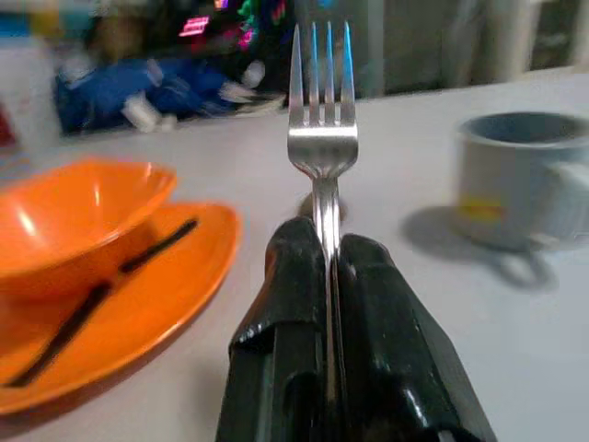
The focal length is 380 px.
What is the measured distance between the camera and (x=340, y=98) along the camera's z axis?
0.133 meters

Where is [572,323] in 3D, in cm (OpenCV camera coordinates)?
(14.6, 5.5, 19.8)

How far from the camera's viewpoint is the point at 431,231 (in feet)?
0.968

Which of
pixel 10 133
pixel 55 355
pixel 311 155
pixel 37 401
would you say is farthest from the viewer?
pixel 10 133

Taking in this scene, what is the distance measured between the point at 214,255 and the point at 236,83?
2.733 ft

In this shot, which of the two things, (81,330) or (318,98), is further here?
(81,330)

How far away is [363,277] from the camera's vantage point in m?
0.072

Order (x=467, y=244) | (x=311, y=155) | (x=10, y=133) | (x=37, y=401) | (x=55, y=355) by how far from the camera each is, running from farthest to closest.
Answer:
(x=10, y=133) > (x=467, y=244) > (x=55, y=355) > (x=37, y=401) > (x=311, y=155)

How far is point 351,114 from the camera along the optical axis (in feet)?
0.429

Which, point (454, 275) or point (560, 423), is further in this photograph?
point (454, 275)

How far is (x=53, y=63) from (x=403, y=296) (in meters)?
1.131

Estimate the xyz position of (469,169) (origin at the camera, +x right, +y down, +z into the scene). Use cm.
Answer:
(12.1, -3.6, 26.4)

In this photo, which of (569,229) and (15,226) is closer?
(569,229)

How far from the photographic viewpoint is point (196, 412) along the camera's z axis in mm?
181

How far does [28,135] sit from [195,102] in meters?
0.378

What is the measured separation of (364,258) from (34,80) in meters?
1.061

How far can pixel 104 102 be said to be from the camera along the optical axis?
83.8 cm

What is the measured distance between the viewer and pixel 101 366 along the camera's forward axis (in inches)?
7.66

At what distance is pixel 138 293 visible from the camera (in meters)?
0.277

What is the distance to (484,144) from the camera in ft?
0.801

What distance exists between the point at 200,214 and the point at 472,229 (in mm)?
235

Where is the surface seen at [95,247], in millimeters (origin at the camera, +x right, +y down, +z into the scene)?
(-129, 17, 237)

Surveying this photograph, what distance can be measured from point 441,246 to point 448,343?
22.6 centimetres
